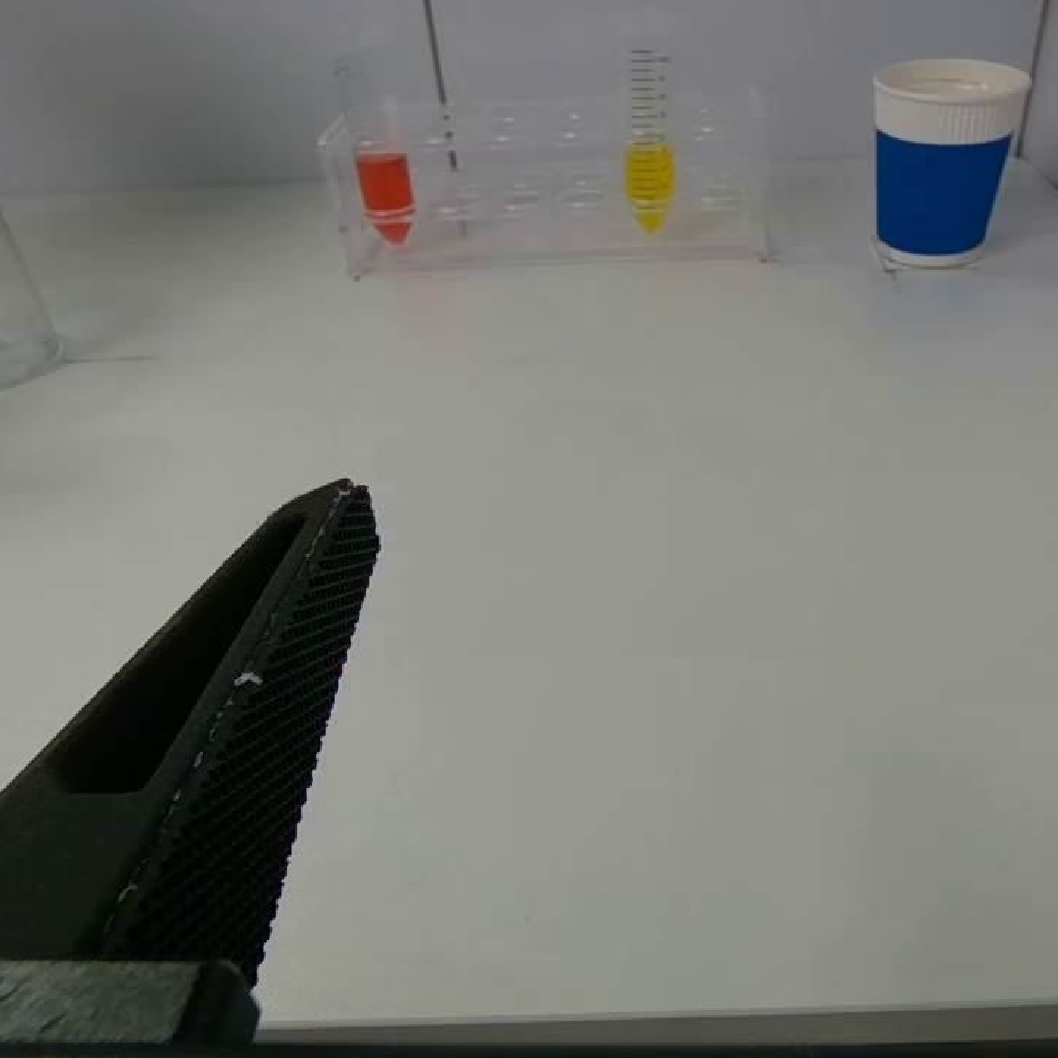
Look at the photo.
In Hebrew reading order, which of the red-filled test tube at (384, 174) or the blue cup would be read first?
the blue cup

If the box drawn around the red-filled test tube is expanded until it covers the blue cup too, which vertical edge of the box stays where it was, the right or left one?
left

